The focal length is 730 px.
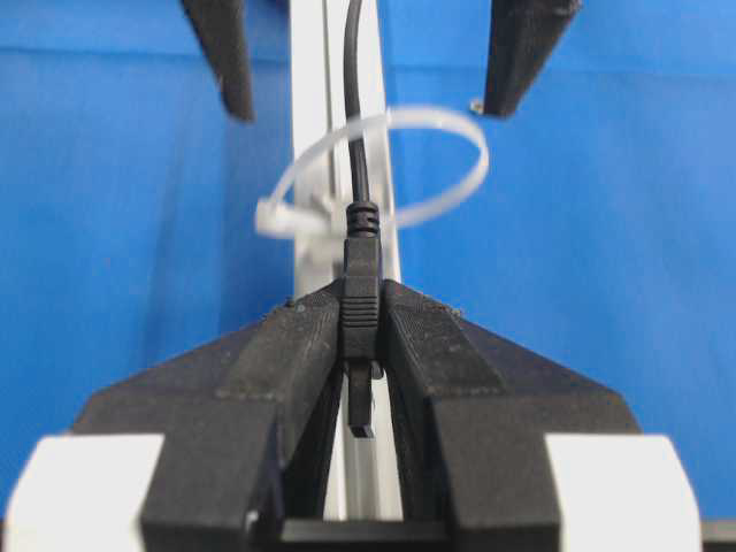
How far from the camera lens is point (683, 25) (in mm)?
294

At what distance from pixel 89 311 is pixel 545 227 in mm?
146

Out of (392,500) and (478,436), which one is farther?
(392,500)

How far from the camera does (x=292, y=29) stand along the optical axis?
236 mm

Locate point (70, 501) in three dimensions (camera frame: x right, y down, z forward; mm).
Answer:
(-24, 20, 62)

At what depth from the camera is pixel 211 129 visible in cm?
25.1

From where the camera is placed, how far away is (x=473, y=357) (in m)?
0.09

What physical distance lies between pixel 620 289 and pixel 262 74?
14.4 cm

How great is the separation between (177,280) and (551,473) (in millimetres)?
173

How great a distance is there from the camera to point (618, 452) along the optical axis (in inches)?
2.60

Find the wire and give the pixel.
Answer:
(359, 293)

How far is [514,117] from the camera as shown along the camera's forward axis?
0.863 ft

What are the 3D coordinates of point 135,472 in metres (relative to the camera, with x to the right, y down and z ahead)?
(-0.020, 0.018, 0.065)

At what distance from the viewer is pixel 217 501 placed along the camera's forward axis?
6.2cm

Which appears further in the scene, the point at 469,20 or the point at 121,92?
the point at 469,20

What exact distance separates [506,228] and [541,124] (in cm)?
4.8

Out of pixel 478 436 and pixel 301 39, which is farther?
pixel 301 39

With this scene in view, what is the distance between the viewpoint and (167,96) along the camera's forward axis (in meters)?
0.26
